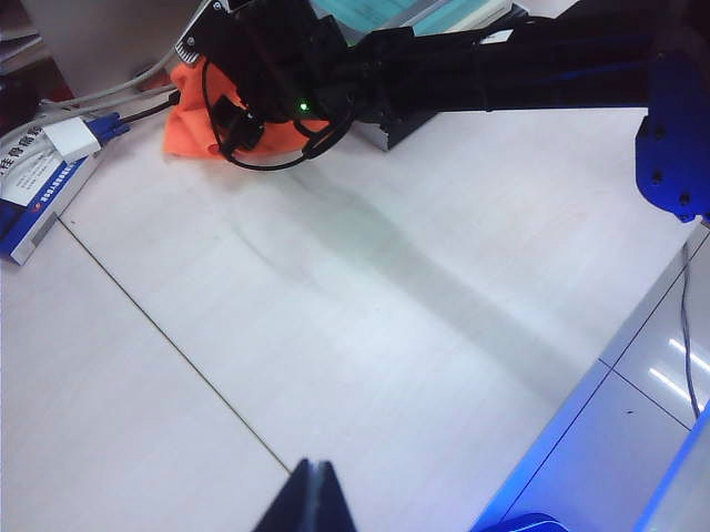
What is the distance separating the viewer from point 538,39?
1.052ft

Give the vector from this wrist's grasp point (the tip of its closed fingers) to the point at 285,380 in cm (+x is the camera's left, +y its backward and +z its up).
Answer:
(6.3, -36.7, -6.6)

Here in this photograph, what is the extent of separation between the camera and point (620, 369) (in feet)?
4.338

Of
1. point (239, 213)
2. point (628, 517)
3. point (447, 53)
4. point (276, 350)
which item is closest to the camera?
point (447, 53)

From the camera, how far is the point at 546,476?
1.182 metres

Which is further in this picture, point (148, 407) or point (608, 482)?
point (608, 482)

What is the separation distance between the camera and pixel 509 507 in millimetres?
1142

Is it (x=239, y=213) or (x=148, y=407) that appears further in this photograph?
(x=239, y=213)

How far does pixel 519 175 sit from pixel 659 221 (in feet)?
0.538

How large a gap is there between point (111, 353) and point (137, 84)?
33.2 centimetres

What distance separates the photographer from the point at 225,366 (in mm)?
465

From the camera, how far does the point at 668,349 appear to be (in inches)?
53.43

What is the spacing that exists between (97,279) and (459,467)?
1.270 ft

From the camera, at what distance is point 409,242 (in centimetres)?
54.4

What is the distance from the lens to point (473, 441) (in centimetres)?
44.5

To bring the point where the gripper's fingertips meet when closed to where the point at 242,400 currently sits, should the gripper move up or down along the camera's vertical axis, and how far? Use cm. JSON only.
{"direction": "down", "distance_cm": 8.1}

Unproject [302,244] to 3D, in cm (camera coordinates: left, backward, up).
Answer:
(6.6, -53.5, 2.4)

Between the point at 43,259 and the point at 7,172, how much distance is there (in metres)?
0.108

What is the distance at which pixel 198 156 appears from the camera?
578 mm

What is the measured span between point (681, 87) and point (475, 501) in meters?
0.338

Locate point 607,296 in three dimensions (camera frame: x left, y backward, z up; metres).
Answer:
(-0.252, -0.526, -0.030)

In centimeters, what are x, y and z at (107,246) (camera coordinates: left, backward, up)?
(26.4, -51.9, 2.1)

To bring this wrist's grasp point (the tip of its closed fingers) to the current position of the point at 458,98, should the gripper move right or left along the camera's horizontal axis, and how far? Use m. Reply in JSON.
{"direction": "right", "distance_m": 0.081}

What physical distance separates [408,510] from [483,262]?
256 mm

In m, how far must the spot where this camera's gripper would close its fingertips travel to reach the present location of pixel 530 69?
0.314

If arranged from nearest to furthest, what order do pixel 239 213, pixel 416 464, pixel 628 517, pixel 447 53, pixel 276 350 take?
pixel 447 53 < pixel 416 464 < pixel 276 350 < pixel 239 213 < pixel 628 517

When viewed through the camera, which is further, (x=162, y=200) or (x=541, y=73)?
(x=162, y=200)
